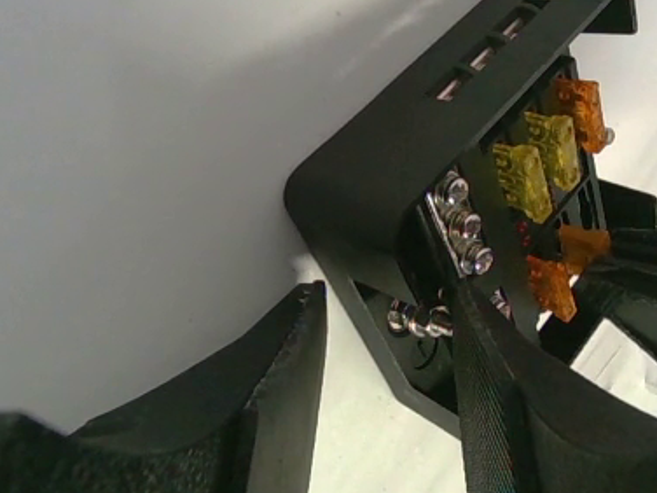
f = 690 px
### From the fingertips, how far forward (along the gripper axis) is the small orange fuse at 549,278? Use a full sentence.
Moving straight along its axis, the tool tip reaches the level of the small orange fuse at 549,278 after 14 mm.

### how far is the small orange fuse at 549,278 off the gripper centerline, left or right? Use a full sentence.
With respect to the gripper tips, the lateral displacement of the small orange fuse at 549,278 is 47 mm right.

